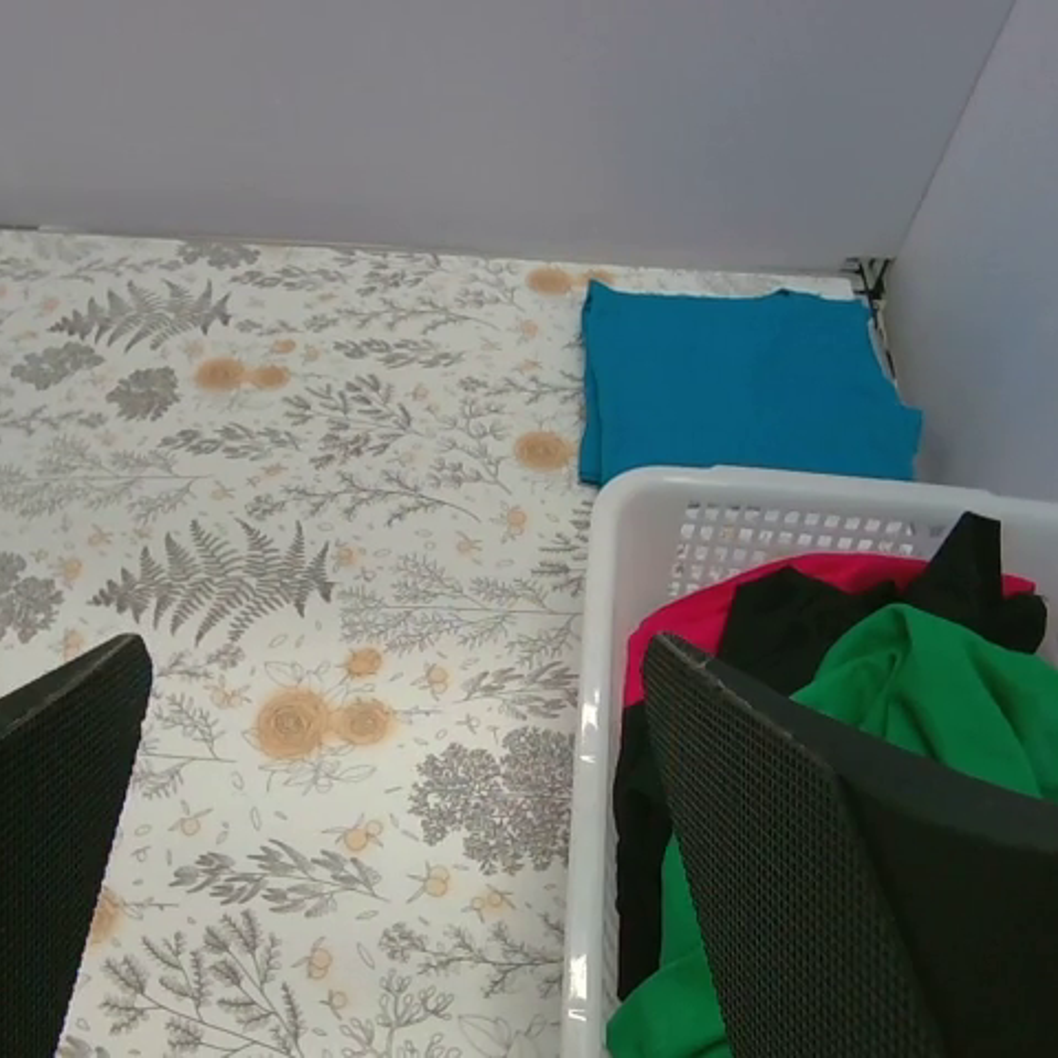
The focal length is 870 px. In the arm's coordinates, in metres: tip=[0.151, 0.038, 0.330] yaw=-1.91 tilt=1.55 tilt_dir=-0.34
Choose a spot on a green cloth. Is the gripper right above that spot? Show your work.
Green cloth: at (918, 682)
Going straight down, the gripper lands at: (436, 1017)
Error right in the image ≈ 0.200 m
Error up in the image ≈ 0.096 m
Image right, in the arm's axes = (cos(yaw), sin(yaw)) = (cos(-1.91), sin(-1.91)) = (-0.333, -0.943)
Image up, in the arm's axes = (-sin(yaw), cos(yaw)) = (0.943, -0.333)
Move = error right × image right + error up × image up = 0.200 × (-0.333, -0.943) + 0.096 × (0.943, -0.333) = (0.024, -0.221) m
Target = tip + move = (0.151, 0.038) + (0.024, -0.221) = (0.175, -0.183) m
Length of the move = √(0.024² + (-0.221)²) = 0.222 m
Lined up (within 0.02 m)? 0.222 ≥ 0.02, so no
